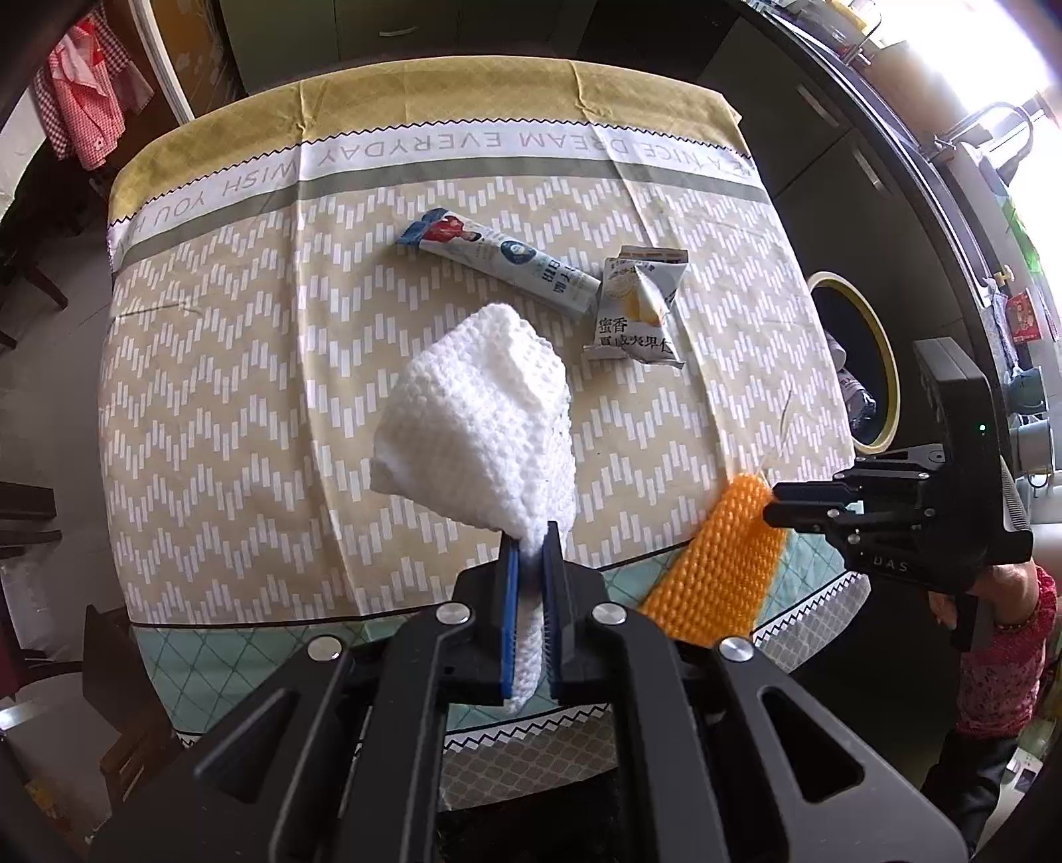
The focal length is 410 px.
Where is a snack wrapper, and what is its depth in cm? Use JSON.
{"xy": [636, 313], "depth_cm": 22.0}
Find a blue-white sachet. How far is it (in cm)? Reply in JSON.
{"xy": [498, 259], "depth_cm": 21.6}
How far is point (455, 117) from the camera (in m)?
0.258
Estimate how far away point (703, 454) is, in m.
0.249
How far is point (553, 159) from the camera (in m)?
0.266
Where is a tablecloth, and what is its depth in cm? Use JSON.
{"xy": [220, 412], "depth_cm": 19.5}
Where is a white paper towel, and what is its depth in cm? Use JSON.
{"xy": [478, 425], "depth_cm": 11.3}
